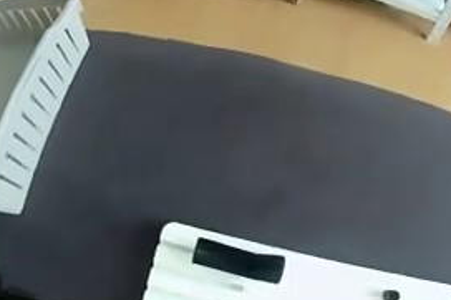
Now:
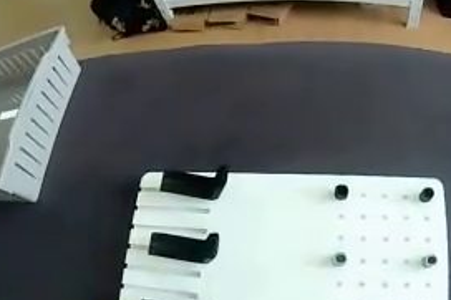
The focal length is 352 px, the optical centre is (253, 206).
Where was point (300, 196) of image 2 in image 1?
[353, 293]
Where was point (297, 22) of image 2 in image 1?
[315, 6]
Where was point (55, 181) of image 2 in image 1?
[46, 199]
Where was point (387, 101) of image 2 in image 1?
[450, 191]
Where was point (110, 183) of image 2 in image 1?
[120, 223]
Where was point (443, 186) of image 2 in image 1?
out of view
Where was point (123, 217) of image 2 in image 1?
[136, 273]
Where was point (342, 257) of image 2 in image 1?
out of view
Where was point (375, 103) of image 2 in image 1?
[439, 191]
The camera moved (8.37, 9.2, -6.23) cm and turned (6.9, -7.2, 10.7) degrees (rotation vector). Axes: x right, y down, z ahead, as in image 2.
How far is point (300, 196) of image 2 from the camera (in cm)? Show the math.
In image 1: (353, 293)
Lens distortion: too large to triangulate
Depth by eye ≈ 31.5 cm
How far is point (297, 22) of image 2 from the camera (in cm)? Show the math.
In image 1: (315, 6)
Lens distortion: too large to triangulate
Depth by eye ≈ 136.9 cm
